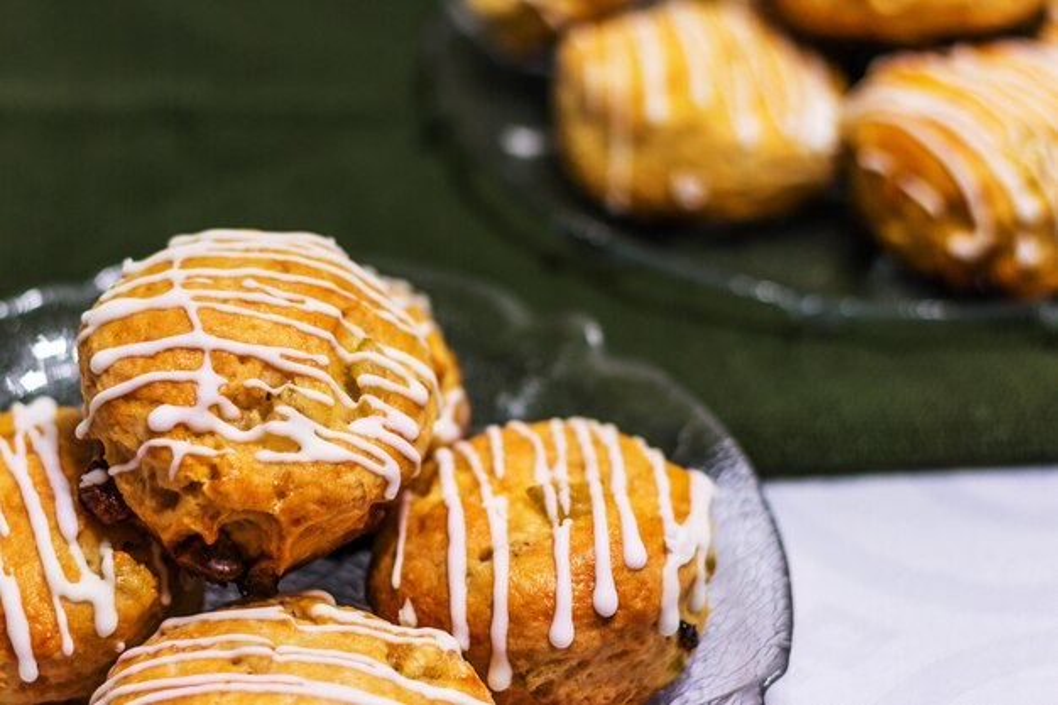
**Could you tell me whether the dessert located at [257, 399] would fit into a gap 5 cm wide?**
Nope.

